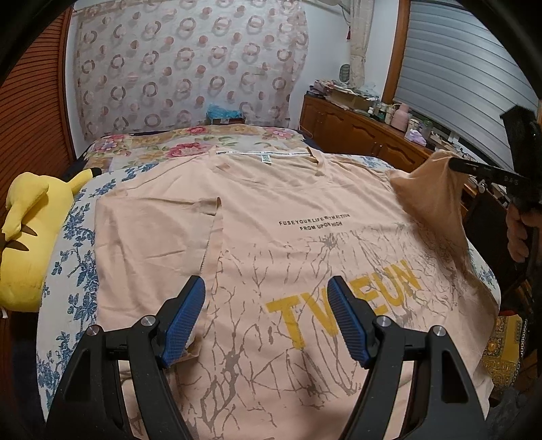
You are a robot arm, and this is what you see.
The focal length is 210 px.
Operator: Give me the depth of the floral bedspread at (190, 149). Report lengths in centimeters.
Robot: 99.4 cm
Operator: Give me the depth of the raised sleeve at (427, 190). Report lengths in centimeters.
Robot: 26.1 cm
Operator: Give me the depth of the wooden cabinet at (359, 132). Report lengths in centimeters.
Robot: 142.7 cm
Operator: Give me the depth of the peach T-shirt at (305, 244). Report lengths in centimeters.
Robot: 21.4 cm
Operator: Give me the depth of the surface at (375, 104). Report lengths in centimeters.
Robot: 146.1 cm
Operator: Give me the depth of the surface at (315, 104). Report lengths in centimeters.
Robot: 181.9 cm
